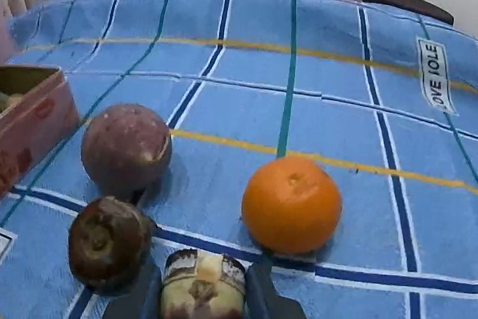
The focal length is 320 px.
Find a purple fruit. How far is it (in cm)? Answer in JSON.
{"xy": [127, 149], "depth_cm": 15.6}
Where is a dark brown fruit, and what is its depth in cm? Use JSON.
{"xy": [107, 243], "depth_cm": 13.3}
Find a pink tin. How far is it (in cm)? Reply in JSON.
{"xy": [10, 144], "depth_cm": 18.6}
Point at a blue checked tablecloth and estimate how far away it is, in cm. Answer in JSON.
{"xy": [328, 81], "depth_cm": 25.9}
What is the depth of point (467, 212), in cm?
14.7
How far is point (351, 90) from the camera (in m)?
0.249
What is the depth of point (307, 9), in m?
0.290
